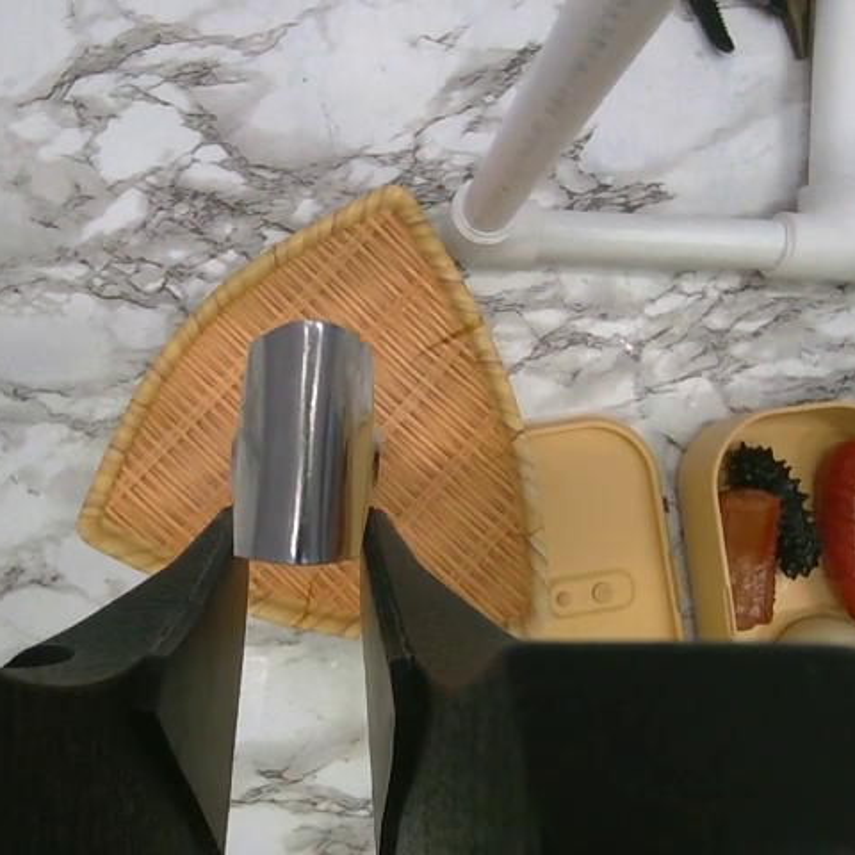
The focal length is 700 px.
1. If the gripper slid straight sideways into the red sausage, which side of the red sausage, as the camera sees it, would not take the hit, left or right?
right
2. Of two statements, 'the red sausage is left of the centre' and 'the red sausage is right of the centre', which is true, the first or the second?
the second
